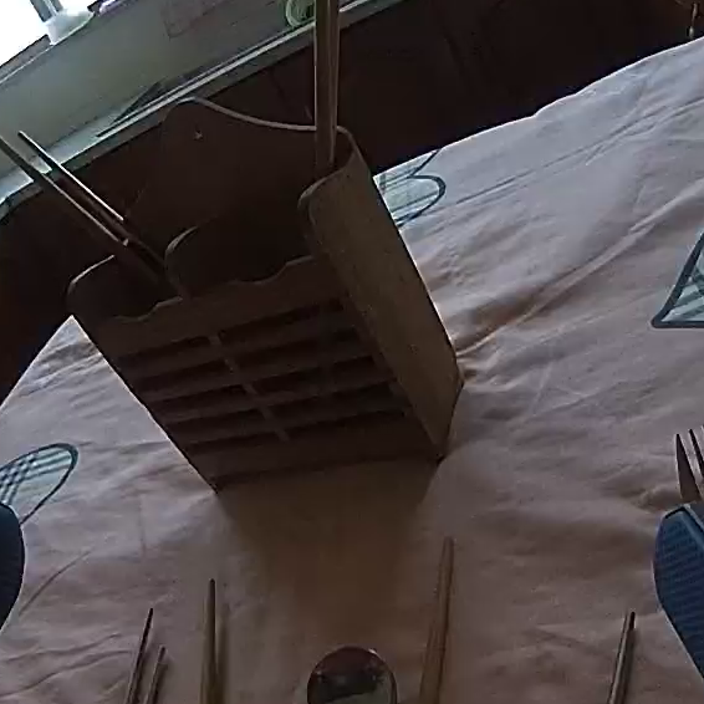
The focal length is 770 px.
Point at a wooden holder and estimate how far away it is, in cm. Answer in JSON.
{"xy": [300, 347], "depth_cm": 32.0}
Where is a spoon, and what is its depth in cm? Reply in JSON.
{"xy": [348, 689], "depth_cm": 23.2}
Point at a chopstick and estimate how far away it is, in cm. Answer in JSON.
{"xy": [617, 689], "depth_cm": 19.6}
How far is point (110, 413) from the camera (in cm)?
53.4
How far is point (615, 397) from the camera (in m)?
0.306
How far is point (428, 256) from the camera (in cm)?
48.7
